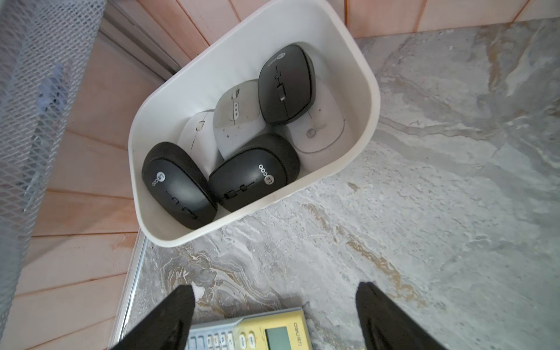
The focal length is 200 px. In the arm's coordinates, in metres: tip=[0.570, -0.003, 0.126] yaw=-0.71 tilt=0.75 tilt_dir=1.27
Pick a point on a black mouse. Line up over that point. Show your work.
Black mouse: pixel (254, 173)
Going straight down, the gripper lands at: (313, 254)
Error right in the image ≈ -0.045 m
Error up in the image ≈ 0.072 m
Image right, in the arm's axes = (cos(yaw), sin(yaw)) = (cos(-0.71), sin(-0.71)) = (0.758, -0.652)
Image up, in the arm's axes = (-sin(yaw), cos(yaw)) = (0.652, 0.758)
Move = error right · image right + error up · image up = -0.045 · (0.758, -0.652) + 0.072 · (0.652, 0.758) = (0.013, 0.084) m
Target = tip + move = (0.570, -0.003) + (0.013, 0.084) = (0.583, 0.081) m
Length of the move = √(0.013² + 0.084²) = 0.085 m
Lined up before moving (within 0.02 m)? 0.085 ≥ 0.02, so no
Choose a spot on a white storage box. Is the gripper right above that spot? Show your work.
White storage box: pixel (373, 90)
Going straight down, the gripper lands at: (313, 254)
Error right in the image ≈ 0.058 m
Error up in the image ≈ 0.115 m
Image right, in the arm's axes = (cos(yaw), sin(yaw)) = (cos(-0.71), sin(-0.71)) = (0.758, -0.652)
Image up, in the arm's axes = (-sin(yaw), cos(yaw)) = (0.652, 0.758)
Move = error right · image right + error up · image up = 0.058 · (0.758, -0.652) + 0.115 · (0.652, 0.758) = (0.119, 0.049) m
Target = tip + move = (0.570, -0.003) + (0.119, 0.049) = (0.689, 0.046) m
Length of the move = √(0.119² + 0.049²) = 0.129 m
Lined up (within 0.02 m)? 0.129 ≥ 0.02, so no
